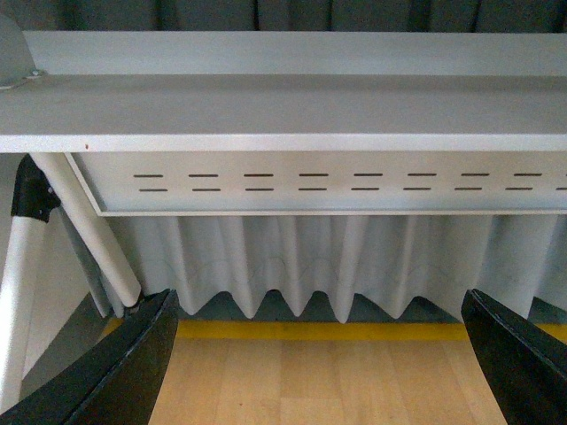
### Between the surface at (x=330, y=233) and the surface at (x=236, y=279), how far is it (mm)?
About 229 millimetres, straight-line.

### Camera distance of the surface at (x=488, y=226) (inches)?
The depth is 25.2 inches.

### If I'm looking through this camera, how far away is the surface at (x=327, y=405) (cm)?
Depth: 65.4 centimetres.

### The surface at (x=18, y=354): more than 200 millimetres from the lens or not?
Yes

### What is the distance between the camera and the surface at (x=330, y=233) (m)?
0.677 metres or so.

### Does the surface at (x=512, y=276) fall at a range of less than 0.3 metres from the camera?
No

